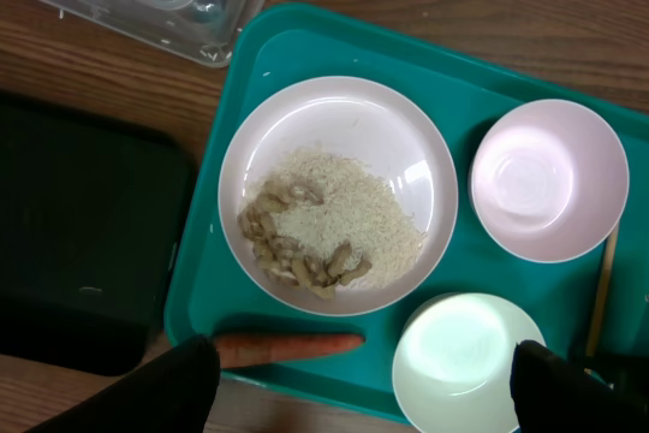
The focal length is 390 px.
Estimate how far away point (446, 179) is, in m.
0.311
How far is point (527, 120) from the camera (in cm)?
30.2
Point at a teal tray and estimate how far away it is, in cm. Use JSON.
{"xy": [302, 42], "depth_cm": 31.2}
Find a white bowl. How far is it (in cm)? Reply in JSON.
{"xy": [551, 172], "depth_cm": 32.5}
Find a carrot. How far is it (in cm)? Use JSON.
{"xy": [246, 349], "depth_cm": 30.1}
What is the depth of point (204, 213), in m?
0.310
